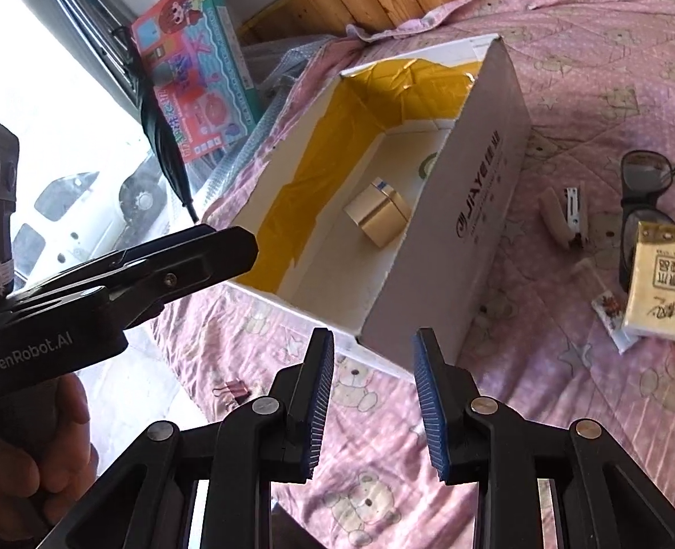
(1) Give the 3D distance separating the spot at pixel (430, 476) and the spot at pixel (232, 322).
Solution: 13.3 in
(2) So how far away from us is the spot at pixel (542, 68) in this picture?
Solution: 13.9 in
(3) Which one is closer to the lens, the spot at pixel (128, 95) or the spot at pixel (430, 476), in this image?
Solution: the spot at pixel (430, 476)
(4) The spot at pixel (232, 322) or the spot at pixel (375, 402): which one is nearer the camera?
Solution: the spot at pixel (375, 402)
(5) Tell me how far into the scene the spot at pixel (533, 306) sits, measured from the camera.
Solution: 9.6 in
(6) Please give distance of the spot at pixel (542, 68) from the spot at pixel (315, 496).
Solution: 22.0 in
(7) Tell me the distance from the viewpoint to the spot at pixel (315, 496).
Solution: 10.4 in
